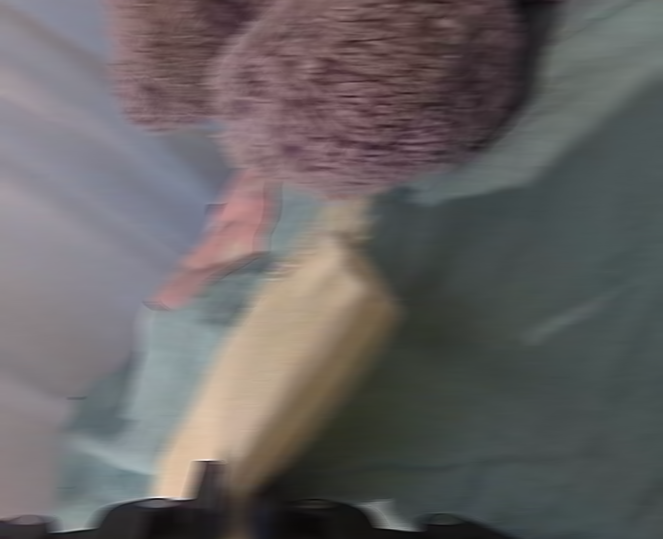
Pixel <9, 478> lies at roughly 380 millimeters from the camera.
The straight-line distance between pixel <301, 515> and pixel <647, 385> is 69 millimeters.
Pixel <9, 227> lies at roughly 381 millimeters from the camera.
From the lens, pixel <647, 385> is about 99 millimeters away.
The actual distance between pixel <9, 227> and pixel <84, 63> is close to 139 millimeters.
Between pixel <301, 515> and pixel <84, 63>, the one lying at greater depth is pixel <84, 63>.
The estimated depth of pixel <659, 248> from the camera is 108 millimeters.
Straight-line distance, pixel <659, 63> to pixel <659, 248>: 53 millimeters.
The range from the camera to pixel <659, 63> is 126 millimeters.
